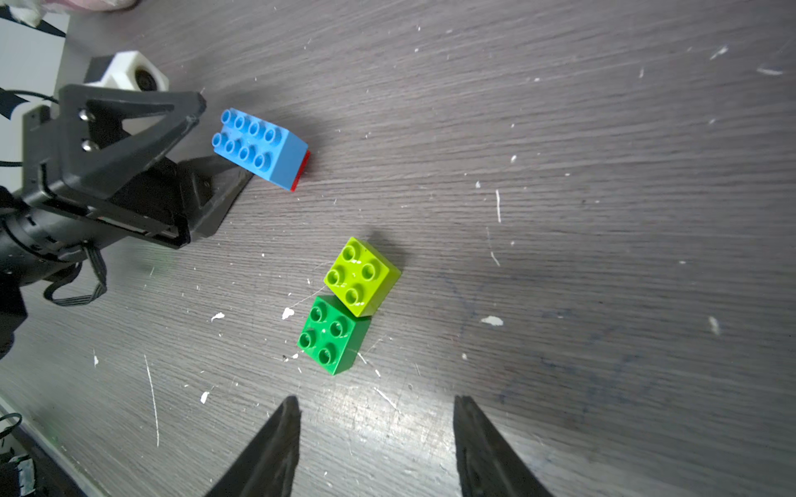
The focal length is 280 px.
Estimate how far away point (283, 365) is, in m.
0.197
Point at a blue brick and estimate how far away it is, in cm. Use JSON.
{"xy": [258, 145], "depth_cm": 18.1}
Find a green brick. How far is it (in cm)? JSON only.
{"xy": [333, 335], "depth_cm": 15.5}
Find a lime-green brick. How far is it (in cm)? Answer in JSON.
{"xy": [360, 276], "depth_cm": 15.6}
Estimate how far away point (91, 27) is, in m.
0.442
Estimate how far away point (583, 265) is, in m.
0.128
